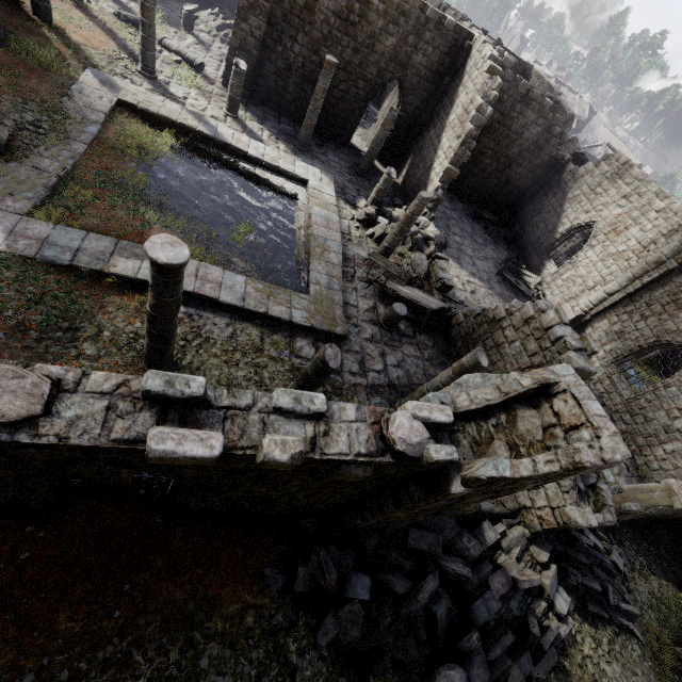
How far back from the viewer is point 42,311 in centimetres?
733

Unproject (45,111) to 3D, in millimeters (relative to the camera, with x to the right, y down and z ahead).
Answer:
(-9085, -7055, 10477)

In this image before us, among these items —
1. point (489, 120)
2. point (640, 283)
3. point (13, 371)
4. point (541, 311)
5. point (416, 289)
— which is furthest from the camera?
point (489, 120)

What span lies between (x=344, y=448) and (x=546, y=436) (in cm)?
264

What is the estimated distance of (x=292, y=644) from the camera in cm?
598

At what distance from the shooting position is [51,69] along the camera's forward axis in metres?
11.4

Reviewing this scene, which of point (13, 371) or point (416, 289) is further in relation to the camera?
point (416, 289)

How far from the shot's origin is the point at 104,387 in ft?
10.4

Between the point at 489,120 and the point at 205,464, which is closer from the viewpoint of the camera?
the point at 205,464

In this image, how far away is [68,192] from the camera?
943cm

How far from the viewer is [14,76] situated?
10.5 meters

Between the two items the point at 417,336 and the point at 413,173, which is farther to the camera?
the point at 413,173

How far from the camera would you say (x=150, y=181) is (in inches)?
455

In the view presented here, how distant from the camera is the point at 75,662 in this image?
4.73 metres

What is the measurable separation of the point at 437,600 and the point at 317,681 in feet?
8.69

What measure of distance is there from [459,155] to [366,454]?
16.3 meters

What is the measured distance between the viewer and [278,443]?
3336mm

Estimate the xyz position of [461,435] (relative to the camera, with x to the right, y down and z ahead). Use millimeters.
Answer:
(1693, 1320, 4773)

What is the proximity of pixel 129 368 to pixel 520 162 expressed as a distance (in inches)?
958

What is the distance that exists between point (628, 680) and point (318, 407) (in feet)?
39.3

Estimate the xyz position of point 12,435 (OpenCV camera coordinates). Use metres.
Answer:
(-2.61, 0.75, 2.70)

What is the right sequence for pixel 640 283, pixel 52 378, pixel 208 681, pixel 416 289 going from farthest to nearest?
pixel 640 283
pixel 416 289
pixel 208 681
pixel 52 378

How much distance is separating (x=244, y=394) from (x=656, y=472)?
61.0 ft
